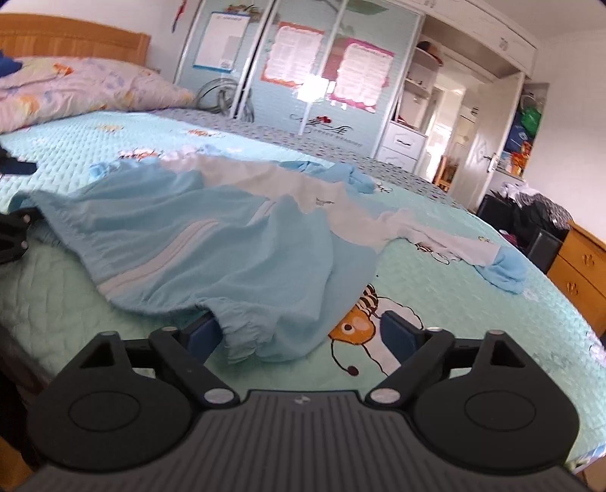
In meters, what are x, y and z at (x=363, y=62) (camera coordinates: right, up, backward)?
(0.506, 1.651, -2.085)

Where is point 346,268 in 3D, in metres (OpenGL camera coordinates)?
(0.041, -0.021, -0.291)

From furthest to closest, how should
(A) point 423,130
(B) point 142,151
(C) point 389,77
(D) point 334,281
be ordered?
(A) point 423,130 > (C) point 389,77 > (B) point 142,151 > (D) point 334,281

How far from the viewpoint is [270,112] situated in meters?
2.375

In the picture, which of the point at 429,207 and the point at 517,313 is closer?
the point at 517,313

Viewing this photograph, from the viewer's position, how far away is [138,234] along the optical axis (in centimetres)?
19.6

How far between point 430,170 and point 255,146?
2.996m

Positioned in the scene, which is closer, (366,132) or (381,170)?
(381,170)

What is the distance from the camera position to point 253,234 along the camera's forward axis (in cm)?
27.0

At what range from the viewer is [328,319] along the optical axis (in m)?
0.210

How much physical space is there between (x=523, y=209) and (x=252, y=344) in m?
2.039

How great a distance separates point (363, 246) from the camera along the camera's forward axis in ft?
1.157

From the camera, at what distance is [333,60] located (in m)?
2.107

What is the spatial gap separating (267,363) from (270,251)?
0.367 ft

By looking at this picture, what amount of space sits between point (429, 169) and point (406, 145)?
101.5 cm

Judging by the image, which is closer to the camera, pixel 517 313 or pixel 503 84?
pixel 517 313

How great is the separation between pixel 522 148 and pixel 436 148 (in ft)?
3.813

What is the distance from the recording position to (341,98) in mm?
2257

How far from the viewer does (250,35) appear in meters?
2.033

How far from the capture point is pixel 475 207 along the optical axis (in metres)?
2.388

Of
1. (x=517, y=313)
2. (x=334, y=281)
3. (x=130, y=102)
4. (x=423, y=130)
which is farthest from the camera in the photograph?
(x=423, y=130)

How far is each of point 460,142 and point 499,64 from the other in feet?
3.819

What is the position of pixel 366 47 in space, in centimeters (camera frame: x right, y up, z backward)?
(53.8, 179.6, -201.4)
